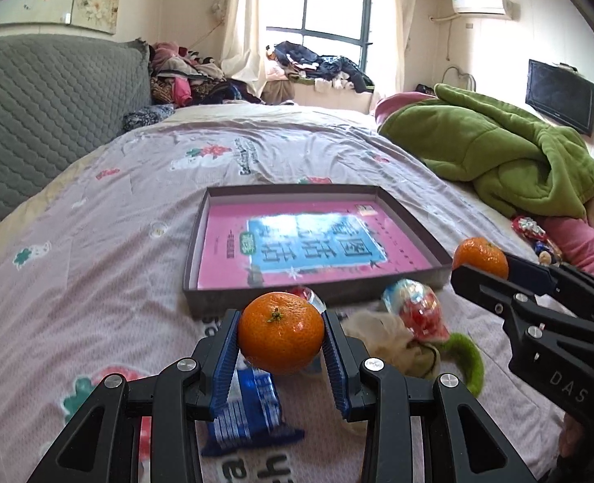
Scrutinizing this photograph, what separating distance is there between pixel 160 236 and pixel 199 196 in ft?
0.402

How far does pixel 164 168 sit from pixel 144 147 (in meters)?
0.226

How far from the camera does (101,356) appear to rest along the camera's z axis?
0.156 m

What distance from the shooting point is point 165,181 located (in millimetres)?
441

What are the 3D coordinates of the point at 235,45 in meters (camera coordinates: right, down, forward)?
(-0.559, -1.898, 1.852)

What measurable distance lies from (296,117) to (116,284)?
1147 mm

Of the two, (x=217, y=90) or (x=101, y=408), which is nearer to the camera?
(x=101, y=408)

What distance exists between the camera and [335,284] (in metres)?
0.230

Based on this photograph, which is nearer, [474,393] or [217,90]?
[474,393]

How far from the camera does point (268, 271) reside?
277 mm

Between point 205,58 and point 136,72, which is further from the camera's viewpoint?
point 205,58

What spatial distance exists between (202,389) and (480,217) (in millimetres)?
593

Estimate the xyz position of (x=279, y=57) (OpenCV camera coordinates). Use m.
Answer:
(-0.169, -2.088, 2.318)

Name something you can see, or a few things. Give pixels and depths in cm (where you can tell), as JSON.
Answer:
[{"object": "blue snack packet", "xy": [246, 417], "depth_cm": 12.8}, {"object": "green blanket", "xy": [501, 154]}, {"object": "beige mesh bag", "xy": [390, 339]}, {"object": "shallow dark box", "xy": [201, 300], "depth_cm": 20.9}, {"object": "red wrapped ball", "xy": [419, 310], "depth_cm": 18.2}, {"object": "orange mandarin", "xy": [281, 331], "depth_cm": 9.5}]

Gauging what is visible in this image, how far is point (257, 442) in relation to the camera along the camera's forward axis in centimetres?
12.2

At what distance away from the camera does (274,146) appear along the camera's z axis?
643mm

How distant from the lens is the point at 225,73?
188.8cm

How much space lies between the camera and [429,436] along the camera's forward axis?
0.053 m
